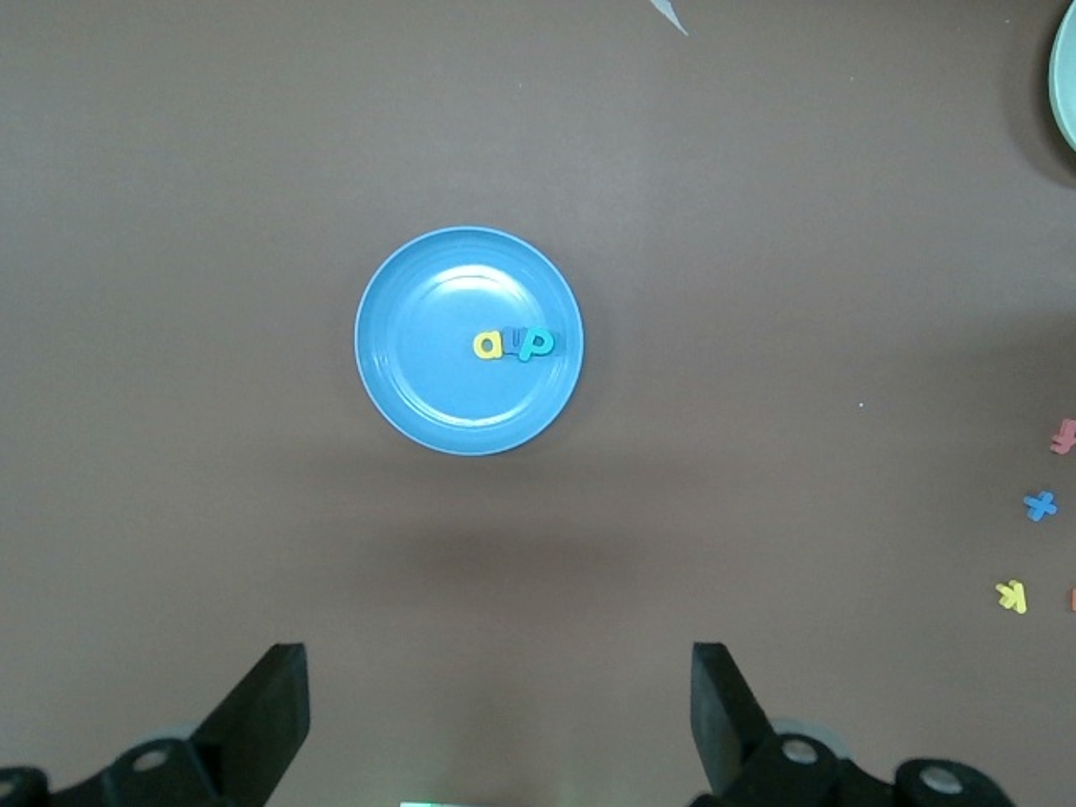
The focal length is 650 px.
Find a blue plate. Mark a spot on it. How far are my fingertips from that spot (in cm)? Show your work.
Where the fingertips would meet: pixel (502, 656), depth ≈ 16.4 cm
Blue plate: pixel (468, 323), depth ≈ 57.9 cm
Forward = object depth - fingertip depth = 57.9 - 16.4 = 41.5 cm
Right of the fingertips ≈ -5.6 cm
Down from the fingertips ≈ -13.9 cm
Total distance = √(forward² + right² + down²) = √(41.5² + (-5.6)² + (-13.9)²) = 44.1 cm
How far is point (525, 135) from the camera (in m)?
0.560
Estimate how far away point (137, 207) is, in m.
0.561
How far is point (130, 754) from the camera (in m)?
0.104
